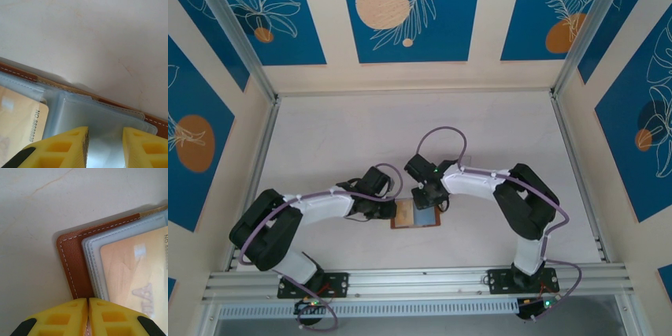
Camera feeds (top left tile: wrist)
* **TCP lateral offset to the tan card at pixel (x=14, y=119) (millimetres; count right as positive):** -63
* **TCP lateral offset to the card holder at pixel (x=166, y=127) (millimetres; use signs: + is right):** 39
